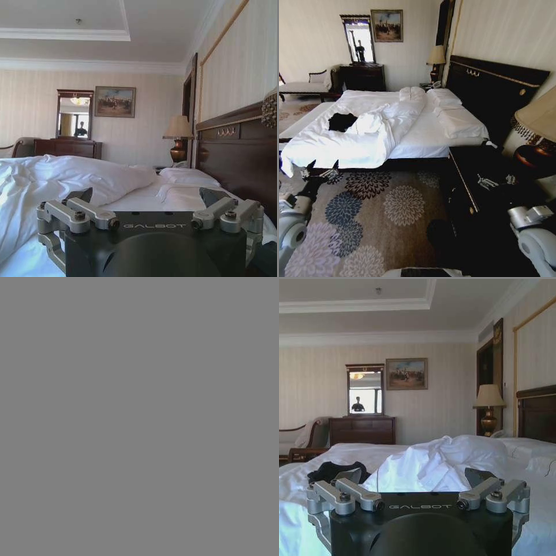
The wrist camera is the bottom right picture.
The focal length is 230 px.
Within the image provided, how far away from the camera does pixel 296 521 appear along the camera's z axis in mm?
789

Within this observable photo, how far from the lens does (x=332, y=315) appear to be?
3411mm

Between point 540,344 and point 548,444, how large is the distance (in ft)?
3.45

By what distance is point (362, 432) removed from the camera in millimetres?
3871

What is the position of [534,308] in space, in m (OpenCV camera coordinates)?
(1.224, -1.150, 2.476)

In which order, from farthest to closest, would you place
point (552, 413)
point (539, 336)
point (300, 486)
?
point (539, 336) > point (552, 413) > point (300, 486)

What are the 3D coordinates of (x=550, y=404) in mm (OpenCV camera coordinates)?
(1203, -118, 2148)

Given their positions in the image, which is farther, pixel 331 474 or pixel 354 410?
pixel 354 410

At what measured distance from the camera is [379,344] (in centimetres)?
433.0

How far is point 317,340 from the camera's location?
426.1cm

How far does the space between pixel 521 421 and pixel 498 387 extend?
0.87 meters

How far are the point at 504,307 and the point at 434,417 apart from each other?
213.7 cm

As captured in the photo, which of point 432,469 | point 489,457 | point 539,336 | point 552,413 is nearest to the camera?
point 432,469

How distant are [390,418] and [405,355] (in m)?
1.31

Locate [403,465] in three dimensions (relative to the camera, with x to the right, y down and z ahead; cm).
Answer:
(-5.8, 19.4, 91.0)

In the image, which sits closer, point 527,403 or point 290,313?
point 527,403

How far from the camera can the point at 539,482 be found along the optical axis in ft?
4.20

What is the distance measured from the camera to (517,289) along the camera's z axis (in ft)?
9.21

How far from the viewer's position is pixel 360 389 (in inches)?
168.86

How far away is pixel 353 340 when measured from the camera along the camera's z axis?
14.107 ft

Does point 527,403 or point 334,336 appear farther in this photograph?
point 334,336

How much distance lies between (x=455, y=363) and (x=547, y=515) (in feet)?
12.54

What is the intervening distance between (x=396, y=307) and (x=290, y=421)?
9.570 ft
